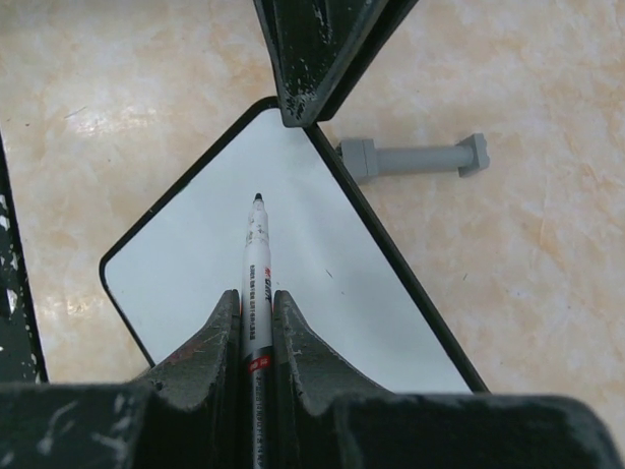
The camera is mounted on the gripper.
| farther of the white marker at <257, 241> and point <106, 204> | Point <106, 204> |
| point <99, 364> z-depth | 12.7 inches |
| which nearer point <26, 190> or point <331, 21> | Point <331, 21> |
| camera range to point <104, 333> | 12.9 inches |
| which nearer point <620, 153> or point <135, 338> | Point <135, 338> |
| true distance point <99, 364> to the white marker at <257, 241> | 9.5 inches |
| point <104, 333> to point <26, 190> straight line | 5.1 inches |
